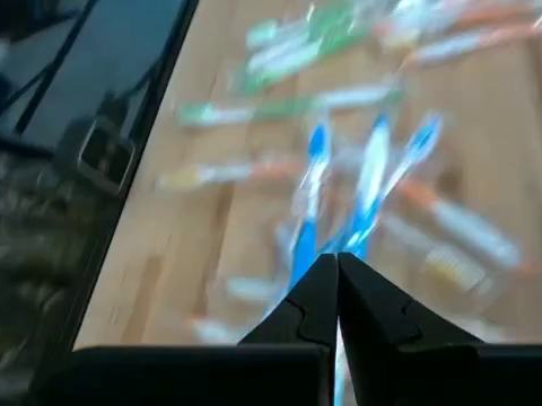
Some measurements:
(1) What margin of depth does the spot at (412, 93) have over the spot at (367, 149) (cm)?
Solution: 5.2 cm.
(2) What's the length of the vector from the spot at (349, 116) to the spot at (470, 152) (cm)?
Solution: 9.4 cm.
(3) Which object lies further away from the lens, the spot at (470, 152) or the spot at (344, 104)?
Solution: The spot at (344, 104).
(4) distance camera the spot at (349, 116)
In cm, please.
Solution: 28.4 cm.
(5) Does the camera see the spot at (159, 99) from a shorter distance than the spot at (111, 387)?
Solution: No.
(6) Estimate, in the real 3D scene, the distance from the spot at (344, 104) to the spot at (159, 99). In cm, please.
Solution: 18.1 cm.
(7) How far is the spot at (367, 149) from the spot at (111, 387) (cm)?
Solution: 21.0 cm.
